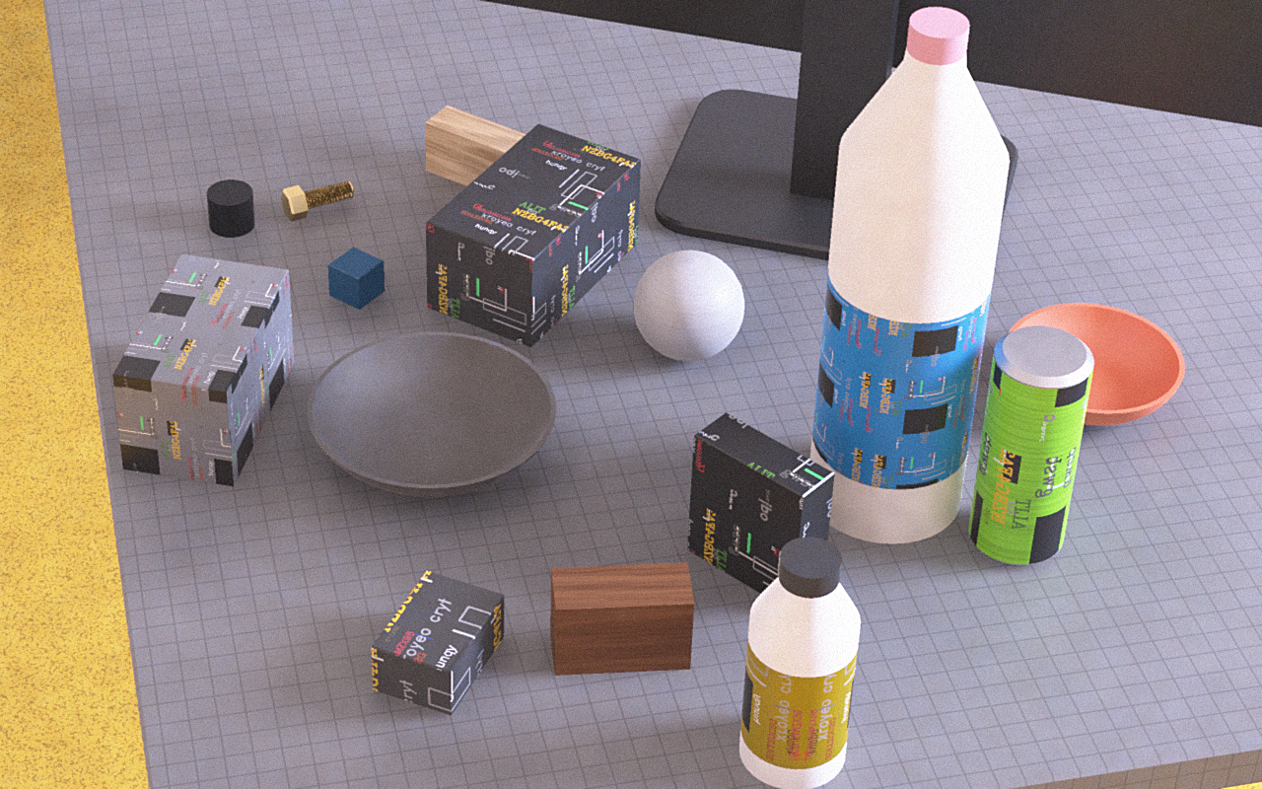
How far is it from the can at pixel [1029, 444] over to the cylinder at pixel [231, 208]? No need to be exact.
That's roughly 0.6 meters.

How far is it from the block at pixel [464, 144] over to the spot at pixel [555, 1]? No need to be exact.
That's roughly 0.1 meters.

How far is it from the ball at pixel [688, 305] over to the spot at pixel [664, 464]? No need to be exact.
That's roughly 0.1 meters.

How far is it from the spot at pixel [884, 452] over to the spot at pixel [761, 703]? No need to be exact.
That's roughly 0.2 meters.

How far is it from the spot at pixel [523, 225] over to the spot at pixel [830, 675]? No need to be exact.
That's roughly 0.4 meters.

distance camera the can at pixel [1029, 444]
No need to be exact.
Estimated at 1.5 meters.

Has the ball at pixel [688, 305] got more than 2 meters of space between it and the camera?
No

